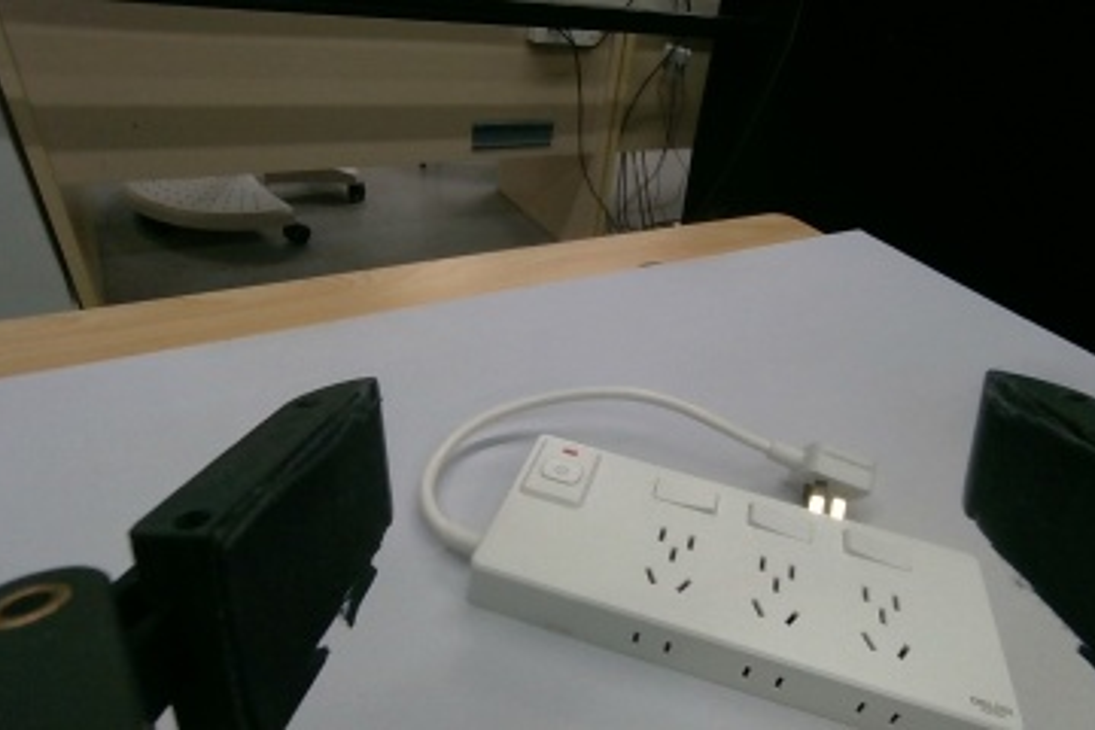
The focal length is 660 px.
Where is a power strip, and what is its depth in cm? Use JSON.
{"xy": [819, 612], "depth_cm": 26.4}
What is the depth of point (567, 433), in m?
0.367
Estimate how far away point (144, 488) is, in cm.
29.3
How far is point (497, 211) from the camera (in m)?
2.085
